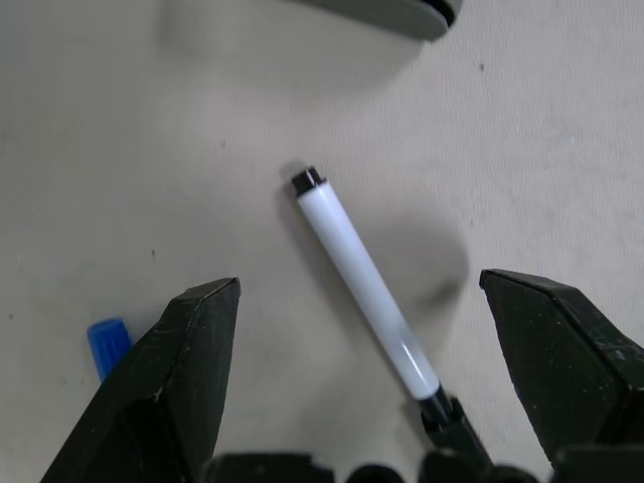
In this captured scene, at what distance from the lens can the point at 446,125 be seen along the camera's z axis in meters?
0.110

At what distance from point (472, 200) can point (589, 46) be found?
51mm

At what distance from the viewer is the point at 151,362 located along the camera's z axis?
6.3cm

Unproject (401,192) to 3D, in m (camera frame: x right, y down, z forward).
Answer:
(0.022, -0.015, 0.113)

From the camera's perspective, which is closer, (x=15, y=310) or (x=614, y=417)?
(x=614, y=417)

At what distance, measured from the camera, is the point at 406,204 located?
11.4cm

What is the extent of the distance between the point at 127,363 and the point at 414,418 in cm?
9.2

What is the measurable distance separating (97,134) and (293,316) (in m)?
0.077

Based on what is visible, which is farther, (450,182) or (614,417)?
(450,182)

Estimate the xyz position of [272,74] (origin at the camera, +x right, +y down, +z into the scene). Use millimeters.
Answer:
(-14, -46, 107)

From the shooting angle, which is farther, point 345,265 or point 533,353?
point 345,265

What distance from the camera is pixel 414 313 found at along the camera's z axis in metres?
0.118

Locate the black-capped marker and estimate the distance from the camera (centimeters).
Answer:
(364, 292), 11.4 centimeters

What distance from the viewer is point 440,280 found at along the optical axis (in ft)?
0.384

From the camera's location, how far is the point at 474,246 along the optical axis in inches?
4.58

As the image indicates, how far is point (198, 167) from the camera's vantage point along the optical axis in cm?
11.2

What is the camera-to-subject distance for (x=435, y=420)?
119 mm
